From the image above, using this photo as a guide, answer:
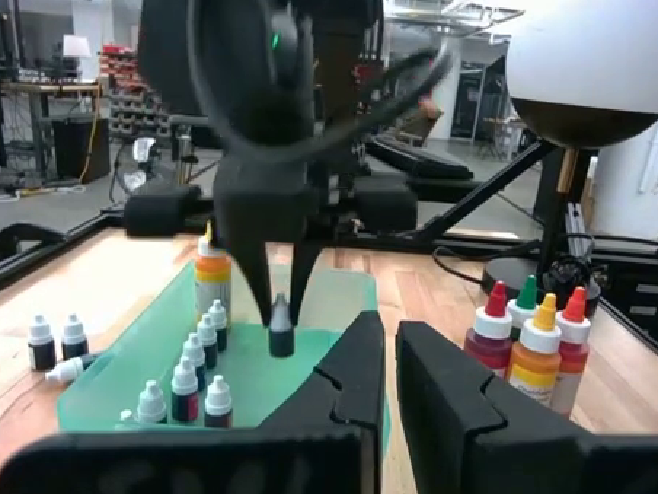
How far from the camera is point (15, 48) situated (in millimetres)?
3466

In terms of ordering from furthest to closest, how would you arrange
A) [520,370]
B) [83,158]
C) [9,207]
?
[83,158] → [9,207] → [520,370]

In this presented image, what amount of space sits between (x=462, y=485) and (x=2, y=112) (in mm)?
4485

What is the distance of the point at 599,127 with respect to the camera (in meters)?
0.643

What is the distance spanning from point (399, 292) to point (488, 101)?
401.3 centimetres

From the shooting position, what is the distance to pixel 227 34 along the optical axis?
211mm

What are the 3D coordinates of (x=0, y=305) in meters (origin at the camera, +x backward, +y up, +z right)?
(-0.575, -0.069, -0.390)

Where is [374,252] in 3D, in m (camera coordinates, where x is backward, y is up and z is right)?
(-0.917, -0.011, 0.090)

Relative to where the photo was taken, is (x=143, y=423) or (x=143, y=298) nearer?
(x=143, y=423)

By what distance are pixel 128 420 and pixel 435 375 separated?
15.28 inches

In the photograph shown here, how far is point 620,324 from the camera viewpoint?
703mm

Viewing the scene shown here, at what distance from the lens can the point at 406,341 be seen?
9.0 cm

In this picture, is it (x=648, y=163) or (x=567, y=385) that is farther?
(x=648, y=163)

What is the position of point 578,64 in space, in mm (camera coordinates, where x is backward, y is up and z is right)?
(-610, 242, 333)

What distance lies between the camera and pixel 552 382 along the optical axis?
354 mm

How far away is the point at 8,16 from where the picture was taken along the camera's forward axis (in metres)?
3.389

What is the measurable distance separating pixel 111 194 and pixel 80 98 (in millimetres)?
1132

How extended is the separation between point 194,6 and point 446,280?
2.258 feet

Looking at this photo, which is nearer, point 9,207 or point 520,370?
point 520,370

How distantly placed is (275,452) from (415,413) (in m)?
0.055

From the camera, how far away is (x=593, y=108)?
0.625 m

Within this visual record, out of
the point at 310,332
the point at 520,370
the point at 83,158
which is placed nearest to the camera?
the point at 520,370

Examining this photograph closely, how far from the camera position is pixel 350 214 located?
13.19 inches
